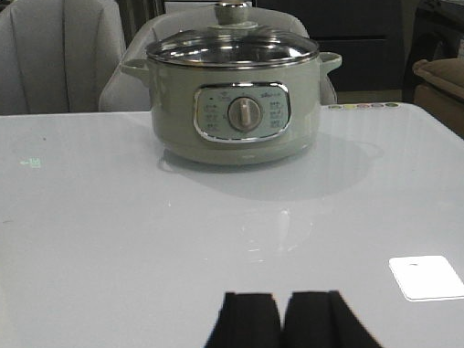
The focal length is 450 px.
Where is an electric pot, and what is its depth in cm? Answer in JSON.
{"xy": [232, 84], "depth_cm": 53.4}
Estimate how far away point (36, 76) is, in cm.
135.6
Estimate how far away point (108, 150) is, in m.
0.68
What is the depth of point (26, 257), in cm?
43.4
